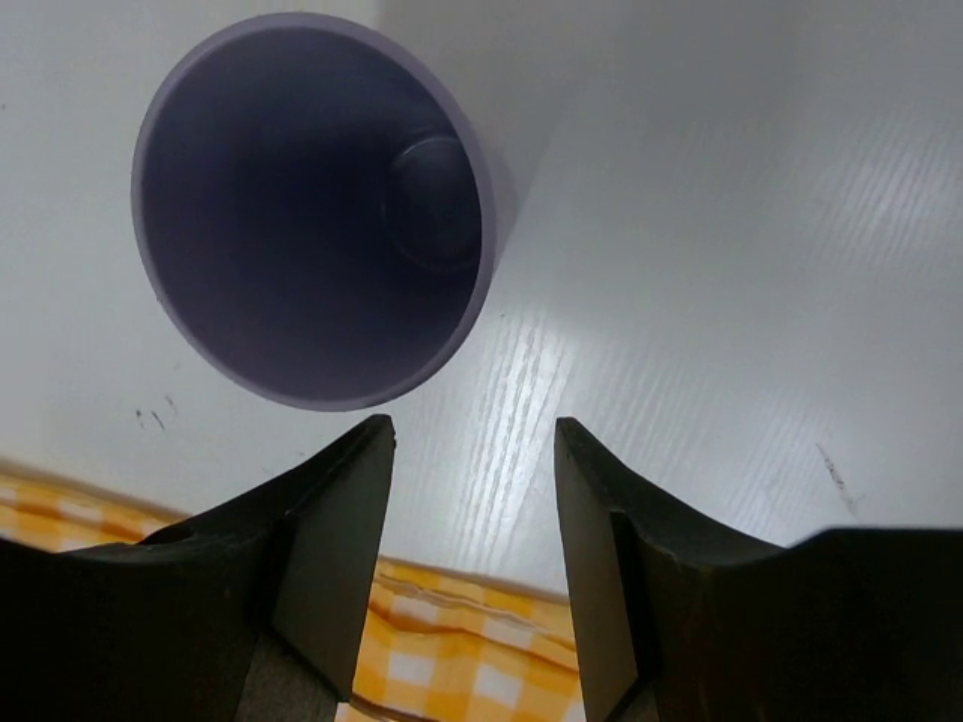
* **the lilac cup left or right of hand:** left
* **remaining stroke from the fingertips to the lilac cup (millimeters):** 88
